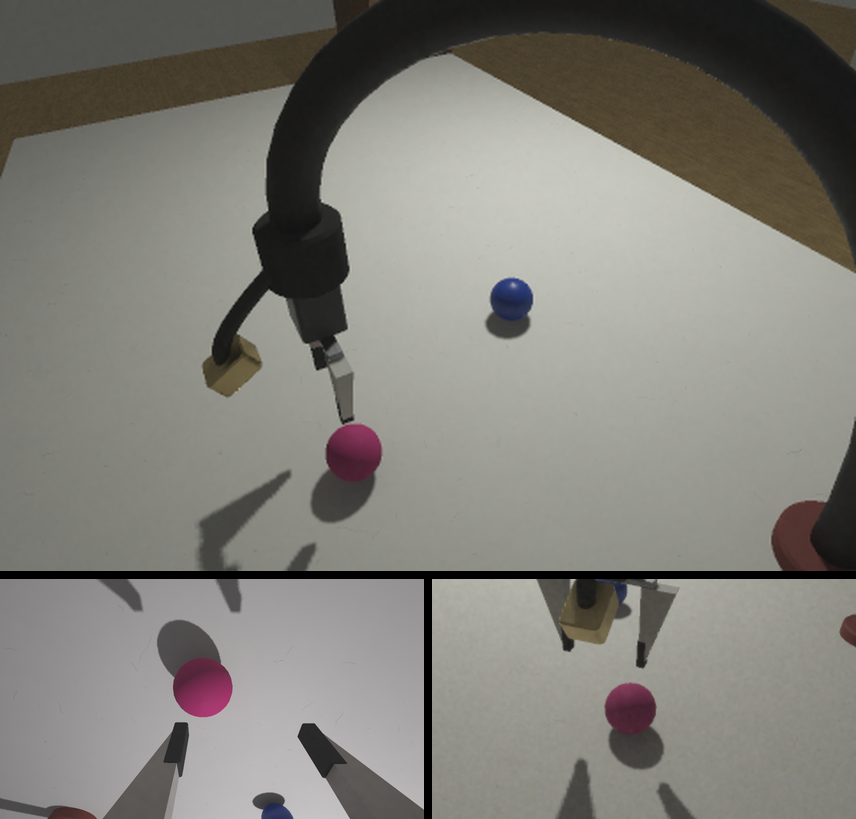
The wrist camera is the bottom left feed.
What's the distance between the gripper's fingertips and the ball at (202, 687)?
~1.9 inches
